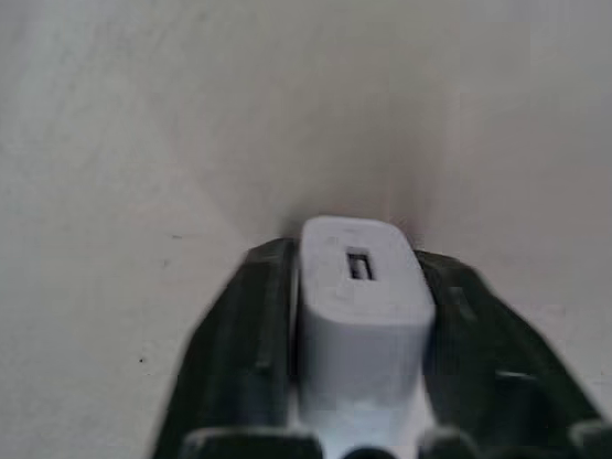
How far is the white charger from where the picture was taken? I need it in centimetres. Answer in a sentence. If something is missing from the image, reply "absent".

The camera sees the white charger at a depth of 7.8cm.

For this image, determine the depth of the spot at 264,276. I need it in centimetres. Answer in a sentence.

By my estimate, the spot at 264,276 is 8.1cm from the camera.

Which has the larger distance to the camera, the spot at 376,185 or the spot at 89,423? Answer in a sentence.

Seen from the camera, of the spot at 376,185 and the spot at 89,423 the further one is the spot at 89,423.

